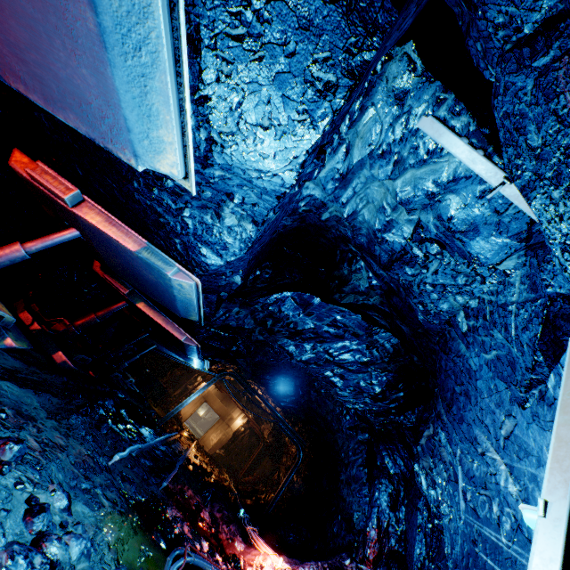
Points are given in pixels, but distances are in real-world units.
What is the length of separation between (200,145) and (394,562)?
7892 millimetres

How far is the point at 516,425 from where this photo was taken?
243 cm

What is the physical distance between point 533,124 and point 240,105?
1460mm

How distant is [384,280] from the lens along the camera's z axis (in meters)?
4.52

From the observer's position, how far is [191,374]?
2169cm

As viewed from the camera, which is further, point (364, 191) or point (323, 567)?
point (323, 567)

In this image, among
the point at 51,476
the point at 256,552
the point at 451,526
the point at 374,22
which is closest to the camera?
the point at 374,22

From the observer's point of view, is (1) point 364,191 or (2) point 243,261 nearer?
(1) point 364,191

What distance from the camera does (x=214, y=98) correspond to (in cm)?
161

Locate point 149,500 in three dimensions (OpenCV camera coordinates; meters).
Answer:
(-2.14, 3.40, 4.48)

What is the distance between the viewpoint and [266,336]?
584 centimetres

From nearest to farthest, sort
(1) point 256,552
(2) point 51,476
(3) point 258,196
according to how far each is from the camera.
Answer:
(3) point 258,196
(2) point 51,476
(1) point 256,552

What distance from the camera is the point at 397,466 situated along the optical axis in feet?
22.8

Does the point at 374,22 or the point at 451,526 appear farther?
the point at 451,526

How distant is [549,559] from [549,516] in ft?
0.49

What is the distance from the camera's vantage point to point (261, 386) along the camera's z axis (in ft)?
36.8

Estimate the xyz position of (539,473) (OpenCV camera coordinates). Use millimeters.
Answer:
(1938, 1435, 2172)

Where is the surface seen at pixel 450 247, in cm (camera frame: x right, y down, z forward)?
(168, -38, 289)

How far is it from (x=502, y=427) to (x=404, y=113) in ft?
9.21

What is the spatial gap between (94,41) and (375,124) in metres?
1.91

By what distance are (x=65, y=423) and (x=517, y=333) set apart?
207 inches

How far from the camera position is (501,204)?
7.06ft

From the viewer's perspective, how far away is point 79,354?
6.00 m
